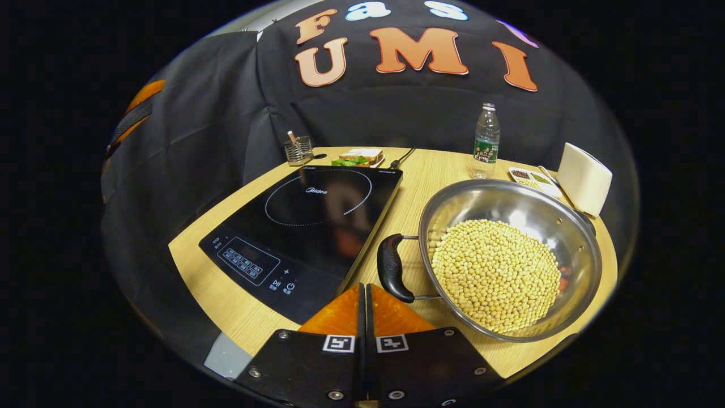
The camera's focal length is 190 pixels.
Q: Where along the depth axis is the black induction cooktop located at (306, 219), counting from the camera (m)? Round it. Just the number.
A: 0.25
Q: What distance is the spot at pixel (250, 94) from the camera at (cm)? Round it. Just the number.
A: 64
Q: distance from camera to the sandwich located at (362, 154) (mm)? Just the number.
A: 479
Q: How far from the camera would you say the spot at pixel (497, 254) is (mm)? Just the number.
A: 196
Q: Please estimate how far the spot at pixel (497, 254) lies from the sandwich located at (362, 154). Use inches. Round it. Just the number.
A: 16
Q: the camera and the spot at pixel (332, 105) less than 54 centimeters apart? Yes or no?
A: no
